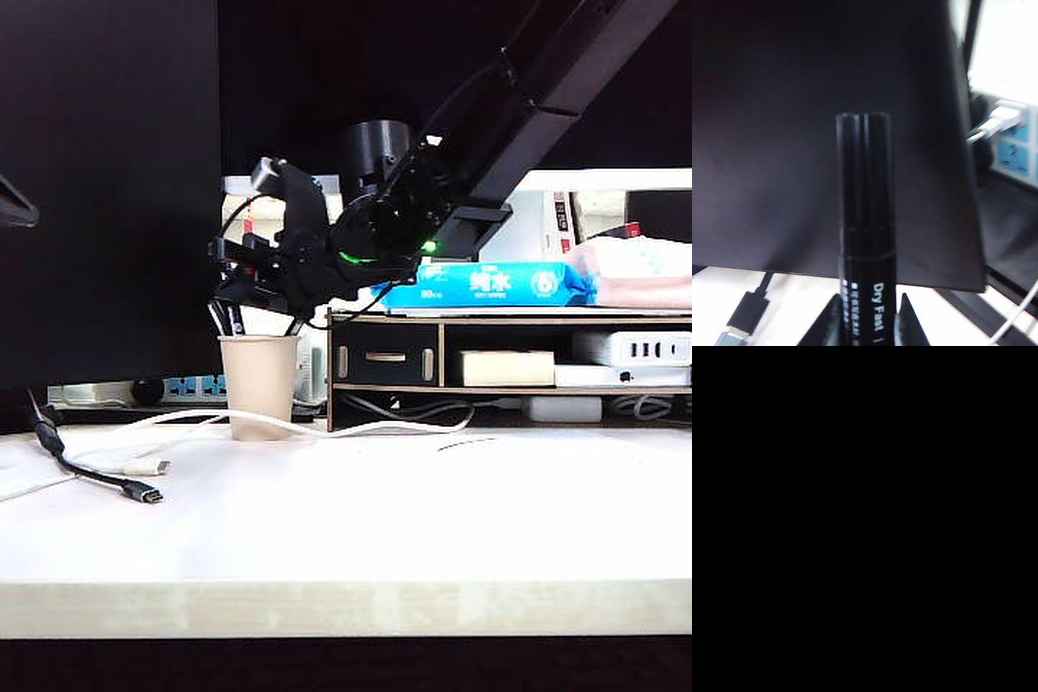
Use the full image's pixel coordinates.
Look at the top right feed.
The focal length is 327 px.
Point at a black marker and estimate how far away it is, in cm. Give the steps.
Position in the image: (865, 217)
Endpoints: (840, 230), (894, 228)
Size in pixels = √((894 − 840)² + (230 − 228)²) = 54 px
Physical size ≈ 1.4 cm
Distance = focal length × physical size / size in pixels = 327 × 1.4 / 54 = 8.5 cm
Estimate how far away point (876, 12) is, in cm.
10.5
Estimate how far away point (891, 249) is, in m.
0.087
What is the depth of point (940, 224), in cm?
16.1
